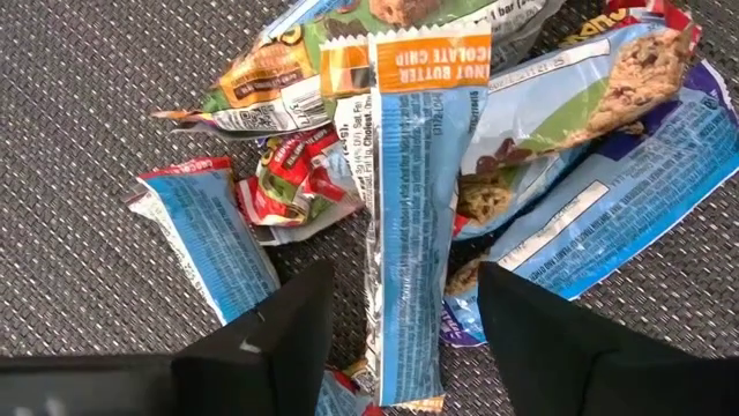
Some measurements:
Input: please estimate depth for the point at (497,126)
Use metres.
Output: 0.111
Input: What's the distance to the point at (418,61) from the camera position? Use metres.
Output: 0.087
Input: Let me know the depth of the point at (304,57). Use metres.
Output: 0.119
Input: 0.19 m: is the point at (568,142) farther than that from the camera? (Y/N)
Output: N
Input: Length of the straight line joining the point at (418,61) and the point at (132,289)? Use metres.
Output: 0.150
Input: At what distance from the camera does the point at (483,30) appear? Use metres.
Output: 0.083
